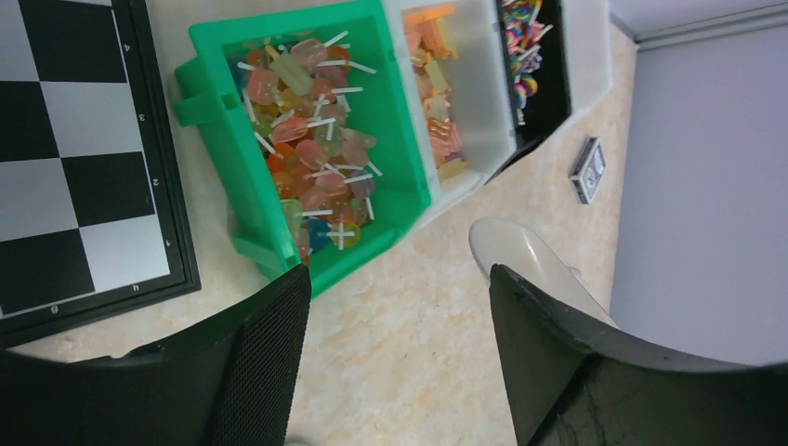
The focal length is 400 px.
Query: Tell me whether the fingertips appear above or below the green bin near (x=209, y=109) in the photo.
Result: Below.
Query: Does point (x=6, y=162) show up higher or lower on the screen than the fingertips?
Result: Higher.
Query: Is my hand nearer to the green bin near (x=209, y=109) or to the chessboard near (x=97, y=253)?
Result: The green bin.
